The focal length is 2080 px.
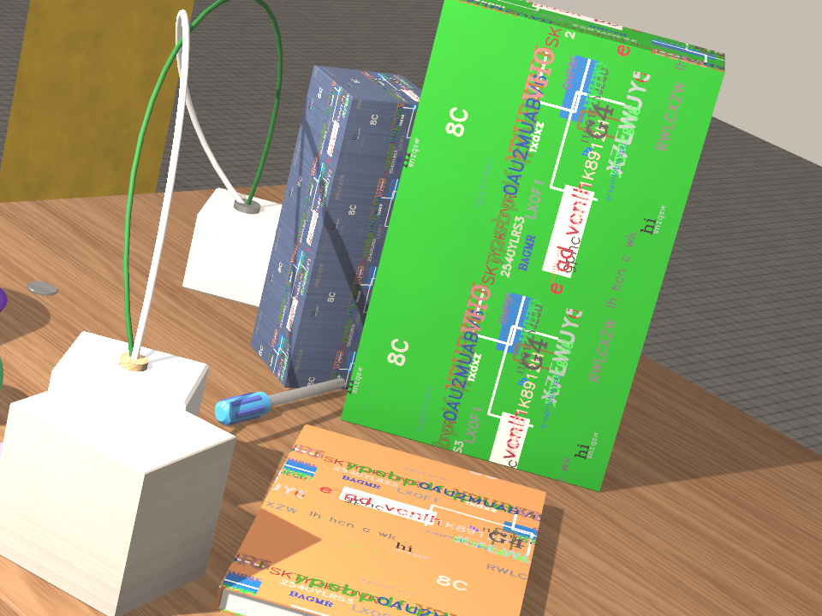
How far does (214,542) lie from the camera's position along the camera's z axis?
124.6 centimetres

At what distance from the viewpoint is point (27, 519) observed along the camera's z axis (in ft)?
3.792

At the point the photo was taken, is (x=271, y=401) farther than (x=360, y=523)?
Yes

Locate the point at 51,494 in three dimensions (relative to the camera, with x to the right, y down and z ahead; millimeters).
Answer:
(-197, 103, 1143)

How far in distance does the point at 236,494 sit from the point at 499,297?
0.231 m

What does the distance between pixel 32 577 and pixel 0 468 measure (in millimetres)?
64

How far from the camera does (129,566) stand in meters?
1.129

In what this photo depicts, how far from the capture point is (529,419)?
4.706 feet

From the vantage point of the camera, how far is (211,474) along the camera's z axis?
1166 mm

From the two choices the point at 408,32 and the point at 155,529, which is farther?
the point at 408,32

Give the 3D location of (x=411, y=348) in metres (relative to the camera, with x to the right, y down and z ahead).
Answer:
(0.000, 0.028, 1.430)

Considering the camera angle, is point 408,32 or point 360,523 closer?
point 360,523

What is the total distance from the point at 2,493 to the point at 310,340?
0.360 meters

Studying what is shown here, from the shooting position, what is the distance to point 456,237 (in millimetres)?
1399

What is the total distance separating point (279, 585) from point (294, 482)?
0.447 ft

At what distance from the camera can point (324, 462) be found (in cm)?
134.8

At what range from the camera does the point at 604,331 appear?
1.406m
